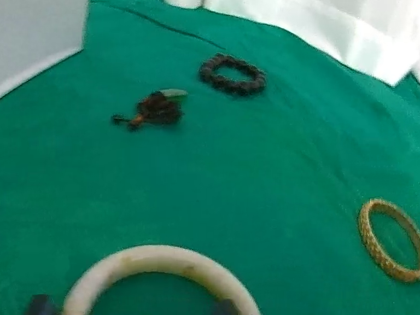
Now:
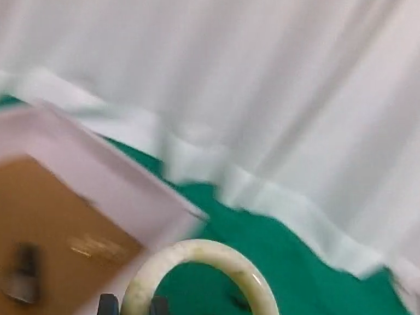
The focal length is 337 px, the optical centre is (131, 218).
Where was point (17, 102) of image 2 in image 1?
out of view
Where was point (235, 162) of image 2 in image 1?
out of view
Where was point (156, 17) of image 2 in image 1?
out of view
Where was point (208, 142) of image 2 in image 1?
out of view
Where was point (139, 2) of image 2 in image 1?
out of view
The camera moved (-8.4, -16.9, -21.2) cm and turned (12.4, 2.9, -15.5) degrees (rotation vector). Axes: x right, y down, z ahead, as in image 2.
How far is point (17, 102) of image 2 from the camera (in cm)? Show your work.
Same point in image 1: out of view, so can't triangulate
Depth ~ 67.7 cm
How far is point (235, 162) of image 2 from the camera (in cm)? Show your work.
Same point in image 1: out of view, so can't triangulate
Depth ~ 67.7 cm
